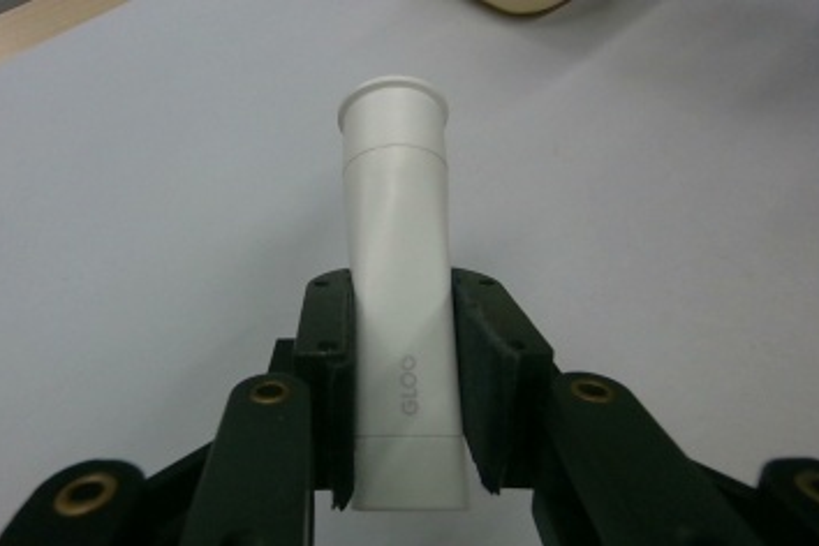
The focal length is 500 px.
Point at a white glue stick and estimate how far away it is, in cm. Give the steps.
Pixel: (394, 174)
Edges: (397, 77), (410, 509)
Apparent span = √((410 - 397)² + (509 - 77)²) = 432 px
Actual span ≈ 7.5 cm
Distance from the camera = focal length × actual span / apparent span = 500 × 7.5 / 432 = 8.7 cm
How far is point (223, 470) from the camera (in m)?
0.054
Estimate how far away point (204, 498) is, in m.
0.051
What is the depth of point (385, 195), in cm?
8.8
